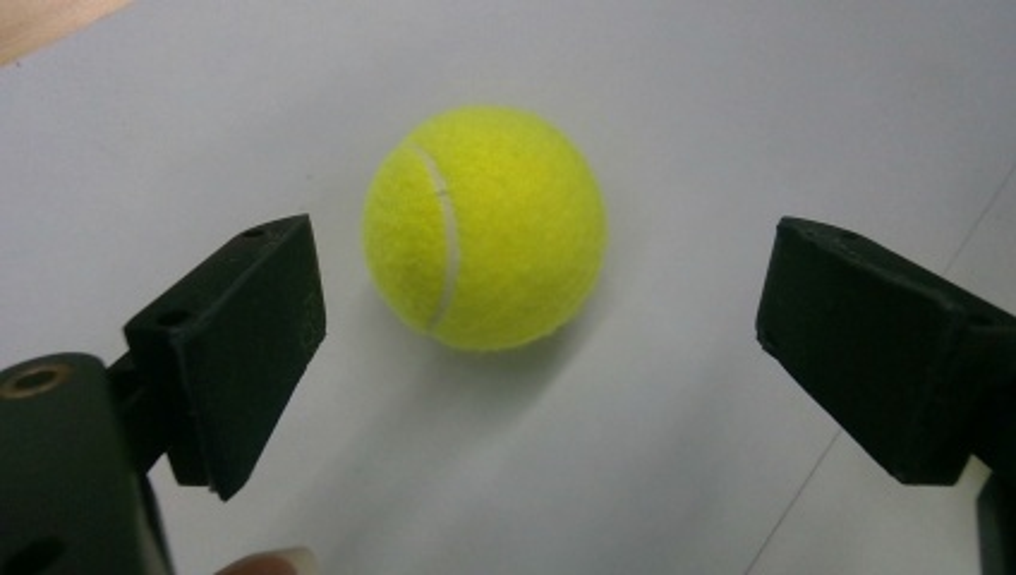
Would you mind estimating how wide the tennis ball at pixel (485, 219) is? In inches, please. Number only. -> 2.4
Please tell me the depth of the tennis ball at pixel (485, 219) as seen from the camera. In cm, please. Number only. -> 11.6
